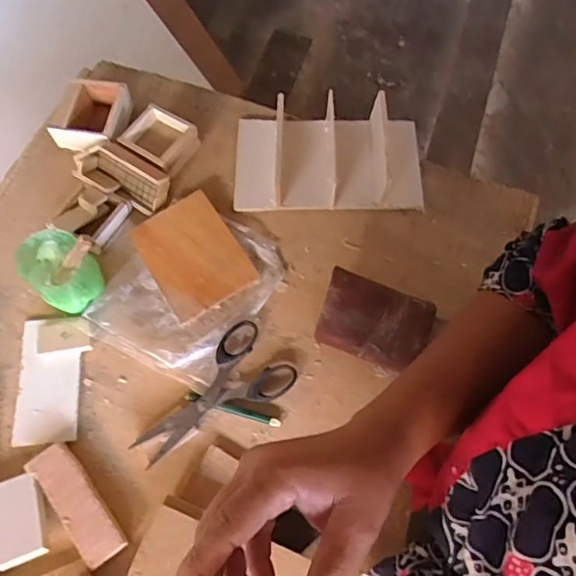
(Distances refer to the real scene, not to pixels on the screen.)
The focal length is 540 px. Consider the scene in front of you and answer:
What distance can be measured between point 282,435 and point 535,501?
0.268 meters

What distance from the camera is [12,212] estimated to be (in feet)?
1.933

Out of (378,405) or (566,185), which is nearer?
(378,405)

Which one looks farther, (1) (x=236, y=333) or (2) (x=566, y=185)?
(2) (x=566, y=185)

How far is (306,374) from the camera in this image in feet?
1.663

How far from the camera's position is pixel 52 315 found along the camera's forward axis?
53.9cm

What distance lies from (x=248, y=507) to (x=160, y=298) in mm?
307

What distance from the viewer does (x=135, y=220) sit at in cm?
58.3

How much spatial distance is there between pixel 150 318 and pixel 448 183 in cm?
34.9

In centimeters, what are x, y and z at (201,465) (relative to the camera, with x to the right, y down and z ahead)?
(-7.5, 15.4, 47.0)

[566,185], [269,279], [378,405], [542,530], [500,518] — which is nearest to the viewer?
[542,530]

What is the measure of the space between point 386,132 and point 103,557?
0.477 meters

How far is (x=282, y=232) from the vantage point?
57.4 cm

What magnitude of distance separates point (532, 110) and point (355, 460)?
180.2 cm

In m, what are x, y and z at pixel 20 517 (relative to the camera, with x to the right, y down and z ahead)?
(-0.220, 0.189, 0.446)

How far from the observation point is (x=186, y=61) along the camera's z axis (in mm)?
1333

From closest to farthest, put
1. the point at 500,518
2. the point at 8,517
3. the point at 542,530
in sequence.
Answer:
the point at 542,530
the point at 500,518
the point at 8,517

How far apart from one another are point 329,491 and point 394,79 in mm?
2103

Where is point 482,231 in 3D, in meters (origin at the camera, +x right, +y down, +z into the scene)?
(0.204, -0.059, 0.569)

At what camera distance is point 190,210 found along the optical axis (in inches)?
22.47

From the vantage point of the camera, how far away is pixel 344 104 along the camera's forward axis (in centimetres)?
204.0

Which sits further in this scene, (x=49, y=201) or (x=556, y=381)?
(x=49, y=201)

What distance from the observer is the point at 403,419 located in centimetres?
32.6
